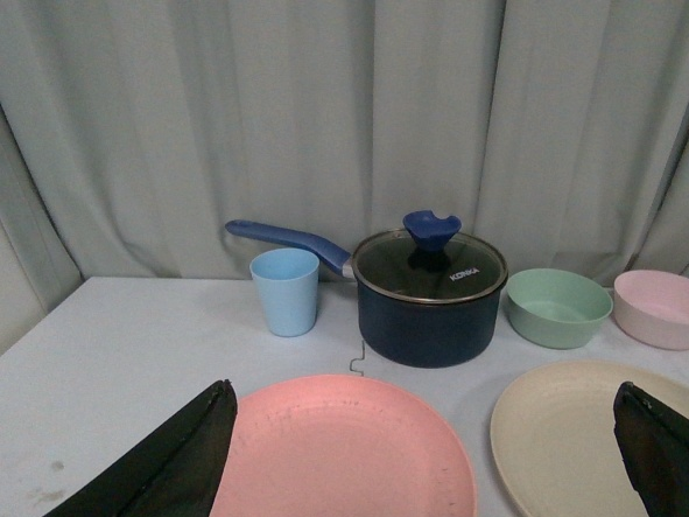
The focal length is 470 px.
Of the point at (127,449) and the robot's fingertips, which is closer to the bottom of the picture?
the point at (127,449)
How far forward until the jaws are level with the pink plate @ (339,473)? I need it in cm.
17.6 cm
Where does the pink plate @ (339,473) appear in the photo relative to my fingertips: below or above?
below
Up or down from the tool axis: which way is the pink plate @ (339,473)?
down
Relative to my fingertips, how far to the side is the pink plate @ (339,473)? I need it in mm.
left 35 mm
